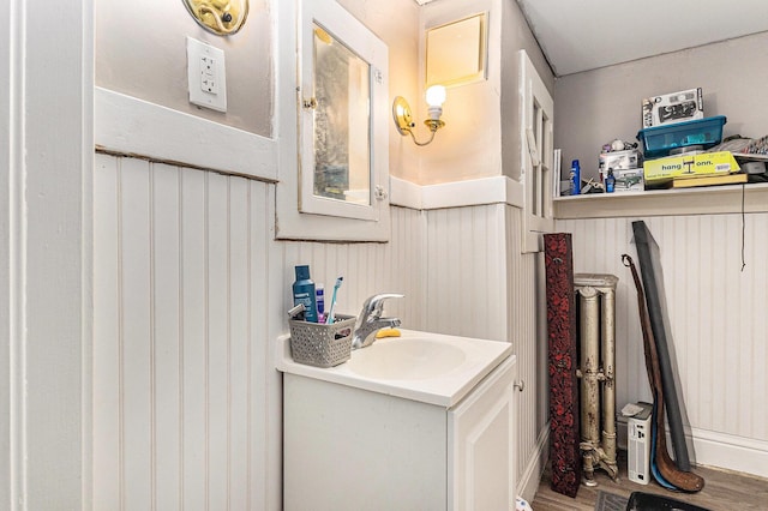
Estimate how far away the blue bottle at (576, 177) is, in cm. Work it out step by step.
Endpoints: (576, 159), (576, 195)
True span ≈ 20.7 cm
Span in the image = 195 - 159 = 36 px
Focal length ≈ 410 px
Distance from the camera = focal length · true span / span in the image = 410 · 20.7 / 36 = 235.8 cm
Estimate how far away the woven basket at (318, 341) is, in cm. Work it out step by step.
Endpoints: (288, 340), (352, 340)
True span ≈ 15.9 cm
Span in the image = 352 - 288 = 64 px
Distance from the camera = focal length · true span / span in the image = 410 · 15.9 / 64 = 101.9 cm
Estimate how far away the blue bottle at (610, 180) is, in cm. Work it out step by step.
Endpoints: (610, 167), (610, 193)
True span ≈ 14.1 cm
Span in the image = 193 - 167 = 26 px
Distance from the camera = focal length · true span / span in the image = 410 · 14.1 / 26 = 222.3 cm
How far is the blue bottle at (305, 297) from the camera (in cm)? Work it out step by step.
Endpoints: (302, 264), (306, 321)
True span ≈ 14.9 cm
Span in the image = √((306 - 302)² + (321 - 264)²) = 57 px
Distance from the camera = focal length · true span / span in the image = 410 · 14.9 / 57 = 107.2 cm
